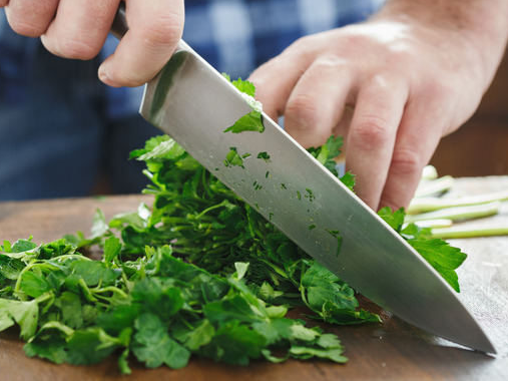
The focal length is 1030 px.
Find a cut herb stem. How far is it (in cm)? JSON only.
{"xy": [467, 201], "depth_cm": 62.4}
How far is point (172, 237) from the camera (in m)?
0.503
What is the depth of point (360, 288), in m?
0.451
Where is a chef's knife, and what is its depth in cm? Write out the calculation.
Pixel: (301, 196)
Opposite edges: (111, 30), (493, 352)
Size in pixels = sqrt((493 - 111)**2 + (352 - 30)**2) = 500 px
Actual size ~ 21.8 cm
Depth = focal length * actual size / size in pixels = 1030 * 21.8 / 500 = 44.9 cm
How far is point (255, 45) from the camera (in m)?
0.712
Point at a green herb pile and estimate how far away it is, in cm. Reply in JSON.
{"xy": [164, 277], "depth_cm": 42.7}
